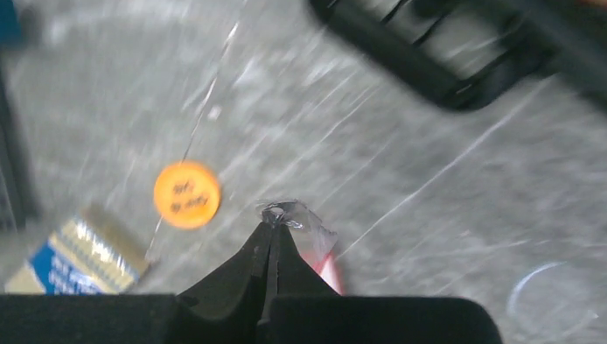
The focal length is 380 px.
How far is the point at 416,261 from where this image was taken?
0.29 meters

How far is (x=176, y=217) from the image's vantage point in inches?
10.94

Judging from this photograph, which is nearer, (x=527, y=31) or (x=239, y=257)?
(x=239, y=257)

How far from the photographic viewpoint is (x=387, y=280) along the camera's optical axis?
29.3 cm

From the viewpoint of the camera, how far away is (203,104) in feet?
0.87

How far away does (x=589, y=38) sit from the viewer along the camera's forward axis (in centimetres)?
20.3

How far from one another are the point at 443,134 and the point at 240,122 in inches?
5.62

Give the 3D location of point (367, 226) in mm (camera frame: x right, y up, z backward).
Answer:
(47, -40, -284)

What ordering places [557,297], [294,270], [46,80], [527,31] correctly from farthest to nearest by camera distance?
[557,297] → [46,80] → [527,31] → [294,270]

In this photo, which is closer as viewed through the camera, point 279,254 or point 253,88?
point 279,254

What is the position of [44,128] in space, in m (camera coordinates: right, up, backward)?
(-0.190, 0.032, -0.268)

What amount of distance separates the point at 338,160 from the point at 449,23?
0.371 feet

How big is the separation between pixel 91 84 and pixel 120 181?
0.07 m

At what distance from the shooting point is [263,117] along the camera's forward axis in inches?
10.51

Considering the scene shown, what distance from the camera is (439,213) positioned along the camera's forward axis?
28.1 cm

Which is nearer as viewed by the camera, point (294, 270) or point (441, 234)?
point (294, 270)

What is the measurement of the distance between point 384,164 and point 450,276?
4.03 inches

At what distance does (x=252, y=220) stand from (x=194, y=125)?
0.265ft

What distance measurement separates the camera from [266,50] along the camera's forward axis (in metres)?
0.26

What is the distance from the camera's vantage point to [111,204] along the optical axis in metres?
0.28

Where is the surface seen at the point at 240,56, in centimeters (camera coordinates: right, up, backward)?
(-4.3, 7.8, -25.8)

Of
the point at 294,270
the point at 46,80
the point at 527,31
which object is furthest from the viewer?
the point at 46,80

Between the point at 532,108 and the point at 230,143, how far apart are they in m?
0.21
